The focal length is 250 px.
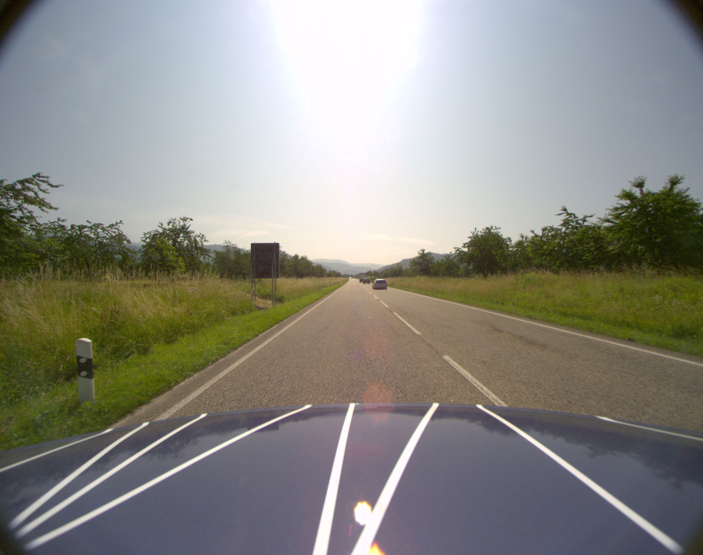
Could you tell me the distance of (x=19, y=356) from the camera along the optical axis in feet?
12.8

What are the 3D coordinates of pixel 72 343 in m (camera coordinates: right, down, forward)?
(-4.70, 1.06, 4.14)

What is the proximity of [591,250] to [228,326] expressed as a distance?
28988 mm

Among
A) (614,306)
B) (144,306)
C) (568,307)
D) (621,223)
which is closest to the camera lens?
(144,306)

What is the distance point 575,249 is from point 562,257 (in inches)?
60.4

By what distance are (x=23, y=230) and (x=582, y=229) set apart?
38.5 meters

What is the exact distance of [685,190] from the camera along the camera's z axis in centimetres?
1461

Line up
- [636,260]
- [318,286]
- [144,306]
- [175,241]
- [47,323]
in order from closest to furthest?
[47,323] < [144,306] < [636,260] < [175,241] < [318,286]

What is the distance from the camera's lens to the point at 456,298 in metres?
16.0

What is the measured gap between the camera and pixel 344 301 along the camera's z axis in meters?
17.4

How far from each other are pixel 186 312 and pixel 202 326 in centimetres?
90

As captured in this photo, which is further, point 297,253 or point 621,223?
point 297,253

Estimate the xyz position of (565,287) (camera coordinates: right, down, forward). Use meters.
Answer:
(10.38, 0.35, 12.07)

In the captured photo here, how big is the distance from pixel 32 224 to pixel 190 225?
12575mm

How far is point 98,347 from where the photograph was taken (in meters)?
4.88

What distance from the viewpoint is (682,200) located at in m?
15.7

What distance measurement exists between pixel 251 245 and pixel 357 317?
8.37 metres

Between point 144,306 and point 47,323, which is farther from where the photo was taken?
point 144,306

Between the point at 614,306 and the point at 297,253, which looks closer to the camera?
the point at 614,306

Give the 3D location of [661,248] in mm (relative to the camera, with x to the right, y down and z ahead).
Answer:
(18775, -1944, 15040)

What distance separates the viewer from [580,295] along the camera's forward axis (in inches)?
413

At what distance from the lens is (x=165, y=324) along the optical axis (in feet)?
21.6

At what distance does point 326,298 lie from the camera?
21.4 m
